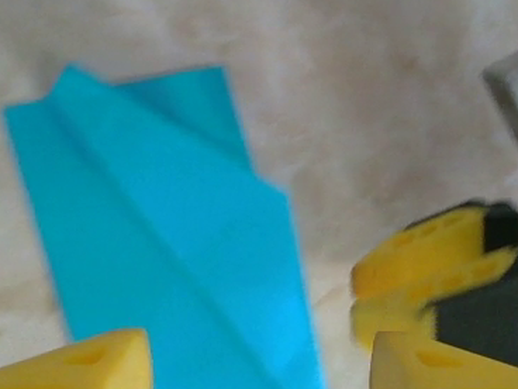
How far ahead, along the approach direction, is the teal paper located at (168, 241) from the gripper fingers in cm?

11.7 cm

Camera view: the teal paper located at (168, 241) left or right of the gripper?

left

